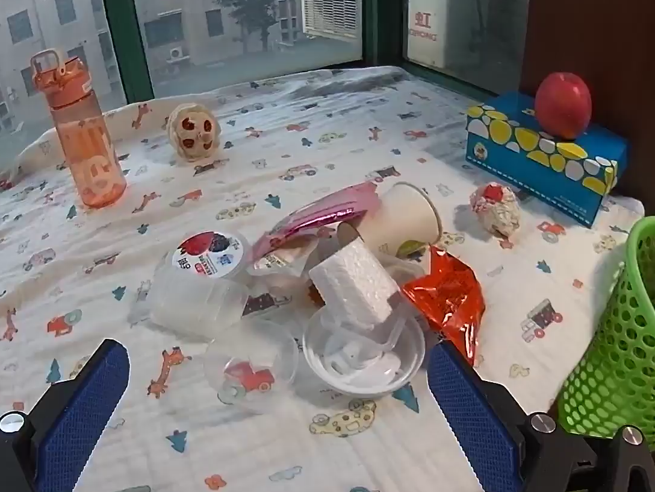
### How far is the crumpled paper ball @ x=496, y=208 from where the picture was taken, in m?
0.352m.

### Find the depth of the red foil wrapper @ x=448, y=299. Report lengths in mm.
266mm.

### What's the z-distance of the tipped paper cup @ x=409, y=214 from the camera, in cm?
33.4cm.

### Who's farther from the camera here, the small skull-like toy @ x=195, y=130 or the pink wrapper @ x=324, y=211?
The small skull-like toy.

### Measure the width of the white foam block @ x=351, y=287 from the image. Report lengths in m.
0.063m.

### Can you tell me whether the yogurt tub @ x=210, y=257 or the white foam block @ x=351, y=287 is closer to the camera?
The white foam block.

